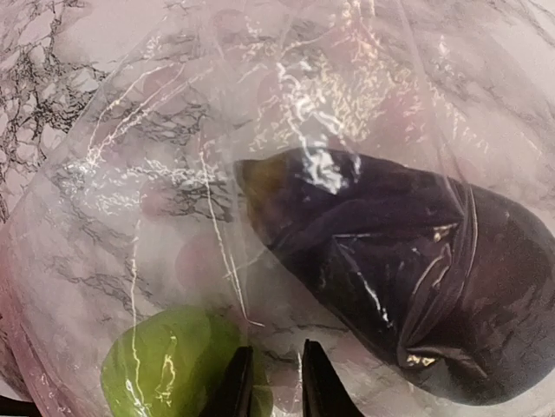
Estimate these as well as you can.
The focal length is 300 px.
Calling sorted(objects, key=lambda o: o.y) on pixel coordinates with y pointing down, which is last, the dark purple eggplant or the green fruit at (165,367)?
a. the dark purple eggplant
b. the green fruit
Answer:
b
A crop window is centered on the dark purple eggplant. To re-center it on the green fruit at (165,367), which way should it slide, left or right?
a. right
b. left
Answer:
b
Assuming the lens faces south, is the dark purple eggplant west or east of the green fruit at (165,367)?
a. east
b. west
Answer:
b
